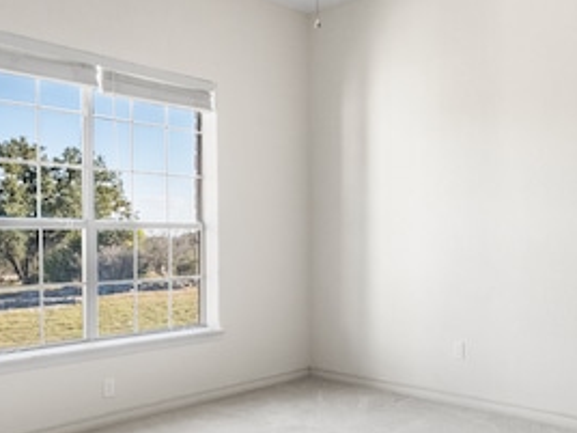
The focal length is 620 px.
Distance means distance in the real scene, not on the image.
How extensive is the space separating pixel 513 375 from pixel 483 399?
0.90ft

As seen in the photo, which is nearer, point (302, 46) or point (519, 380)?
point (519, 380)

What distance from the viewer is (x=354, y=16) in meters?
4.75

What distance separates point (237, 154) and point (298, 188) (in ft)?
2.14

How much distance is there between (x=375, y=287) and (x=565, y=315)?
4.62 feet

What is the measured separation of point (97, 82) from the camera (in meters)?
3.81

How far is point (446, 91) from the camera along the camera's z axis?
420 cm

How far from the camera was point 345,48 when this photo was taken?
4.81 m

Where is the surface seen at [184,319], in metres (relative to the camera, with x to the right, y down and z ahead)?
(-0.72, 0.74, 4.37)

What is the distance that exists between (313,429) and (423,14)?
9.46ft

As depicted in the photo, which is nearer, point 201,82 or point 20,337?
point 20,337

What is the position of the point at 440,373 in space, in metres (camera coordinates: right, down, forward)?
(1.06, 1.09, 4.15)

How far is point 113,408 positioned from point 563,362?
2.72 metres

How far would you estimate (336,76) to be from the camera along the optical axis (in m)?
4.87

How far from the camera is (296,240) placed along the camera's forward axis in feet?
16.1

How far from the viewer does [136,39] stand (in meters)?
3.99

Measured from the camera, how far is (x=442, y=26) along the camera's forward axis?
4.22m

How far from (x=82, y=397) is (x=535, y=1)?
11.8 ft

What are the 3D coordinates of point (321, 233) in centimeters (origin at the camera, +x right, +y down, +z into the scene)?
(28, 15, 494)

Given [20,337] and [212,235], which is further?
[212,235]

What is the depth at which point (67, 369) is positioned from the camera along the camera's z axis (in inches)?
141
